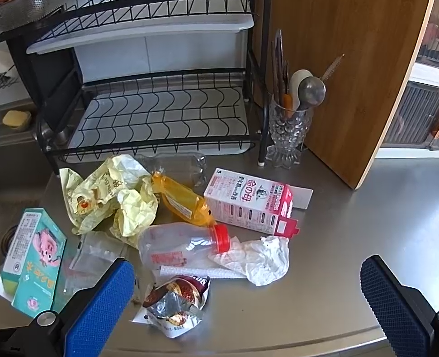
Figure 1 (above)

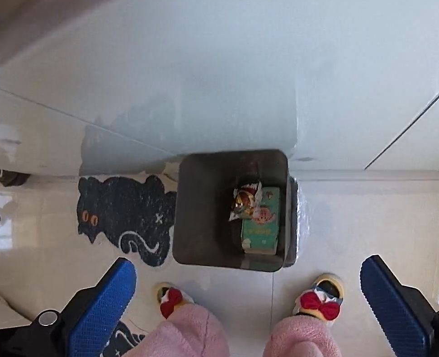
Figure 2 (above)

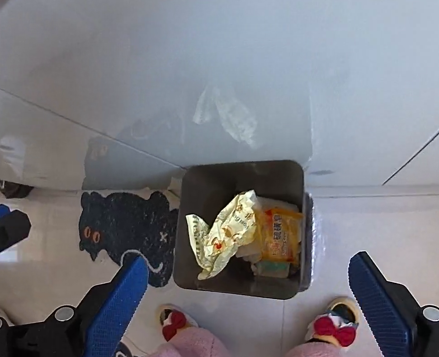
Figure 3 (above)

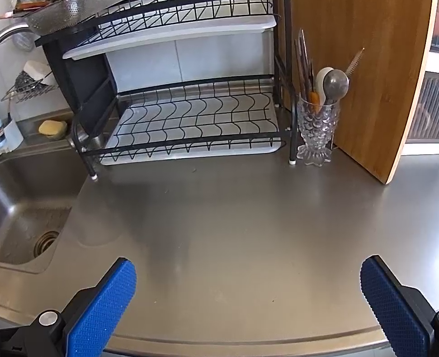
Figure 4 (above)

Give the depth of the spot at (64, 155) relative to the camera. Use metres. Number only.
0.711
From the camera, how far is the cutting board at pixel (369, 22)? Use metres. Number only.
0.321
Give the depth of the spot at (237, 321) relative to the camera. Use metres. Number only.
0.310
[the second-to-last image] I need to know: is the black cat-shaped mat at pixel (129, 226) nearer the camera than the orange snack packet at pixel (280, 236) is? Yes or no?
no
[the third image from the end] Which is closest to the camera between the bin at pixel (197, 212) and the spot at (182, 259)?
spot at (182, 259)
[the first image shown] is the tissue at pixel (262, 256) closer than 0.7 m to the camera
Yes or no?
yes
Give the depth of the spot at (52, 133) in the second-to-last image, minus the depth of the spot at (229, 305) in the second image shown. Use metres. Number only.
-0.504
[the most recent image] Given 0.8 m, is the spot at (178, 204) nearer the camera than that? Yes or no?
yes
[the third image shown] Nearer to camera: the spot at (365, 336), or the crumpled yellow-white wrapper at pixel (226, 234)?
crumpled yellow-white wrapper at pixel (226, 234)
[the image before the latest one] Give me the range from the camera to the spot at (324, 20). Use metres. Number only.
0.111
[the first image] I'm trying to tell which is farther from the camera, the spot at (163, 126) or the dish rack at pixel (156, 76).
dish rack at pixel (156, 76)
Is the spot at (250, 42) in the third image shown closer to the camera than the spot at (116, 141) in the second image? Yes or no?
yes
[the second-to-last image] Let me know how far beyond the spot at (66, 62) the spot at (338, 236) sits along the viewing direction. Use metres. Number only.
0.518
